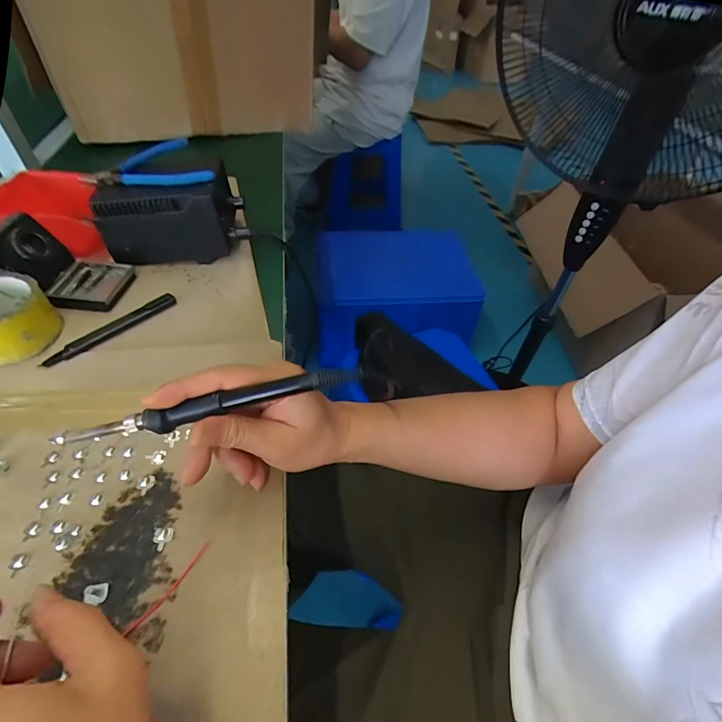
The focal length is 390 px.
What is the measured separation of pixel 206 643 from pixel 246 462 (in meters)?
0.113

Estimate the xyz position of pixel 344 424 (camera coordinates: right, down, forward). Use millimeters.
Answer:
(-13, 51, 312)

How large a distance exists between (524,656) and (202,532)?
28.2cm

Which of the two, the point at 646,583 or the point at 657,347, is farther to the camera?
the point at 657,347

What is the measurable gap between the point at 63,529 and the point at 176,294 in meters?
0.268

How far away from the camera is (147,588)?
26.4 centimetres

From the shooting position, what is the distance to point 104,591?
26.2 centimetres

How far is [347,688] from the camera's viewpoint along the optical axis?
340mm

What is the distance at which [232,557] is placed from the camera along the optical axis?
0.930 ft

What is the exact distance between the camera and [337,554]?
611mm

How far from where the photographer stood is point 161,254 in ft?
1.604

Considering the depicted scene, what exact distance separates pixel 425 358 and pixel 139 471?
506mm

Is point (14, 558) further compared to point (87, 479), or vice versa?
point (87, 479)

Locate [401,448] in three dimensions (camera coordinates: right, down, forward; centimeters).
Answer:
(3.5, 7.7, 34.4)

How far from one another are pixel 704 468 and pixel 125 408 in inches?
16.82

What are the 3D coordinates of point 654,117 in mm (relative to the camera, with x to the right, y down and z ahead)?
(406, -338, 547)

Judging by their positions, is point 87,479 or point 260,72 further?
point 260,72

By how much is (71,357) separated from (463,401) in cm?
38.6

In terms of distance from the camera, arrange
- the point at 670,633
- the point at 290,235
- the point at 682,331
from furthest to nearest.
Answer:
the point at 290,235, the point at 682,331, the point at 670,633

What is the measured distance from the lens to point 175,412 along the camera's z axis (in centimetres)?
25.5

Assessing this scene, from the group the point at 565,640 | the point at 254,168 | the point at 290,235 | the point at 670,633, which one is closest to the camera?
the point at 670,633

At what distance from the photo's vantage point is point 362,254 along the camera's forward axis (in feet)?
5.407

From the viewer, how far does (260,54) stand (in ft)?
2.676
